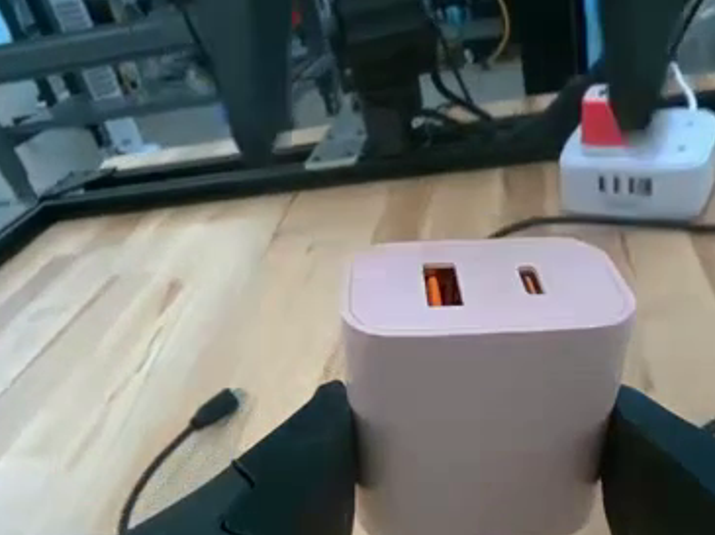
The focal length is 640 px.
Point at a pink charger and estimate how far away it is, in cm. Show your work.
Position in the image: (484, 320)
Endpoints: (349, 395), (618, 387)
Span in pixels = √((618 - 349)² + (395 - 387)²) = 269 px
Physical span ≈ 3.9 cm
Distance from the camera = focal length × physical span / span in pixels = 640 × 3.9 / 269 = 9.3 cm
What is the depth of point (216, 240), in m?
0.527
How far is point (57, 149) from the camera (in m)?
2.694
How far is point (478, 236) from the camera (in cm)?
45.8
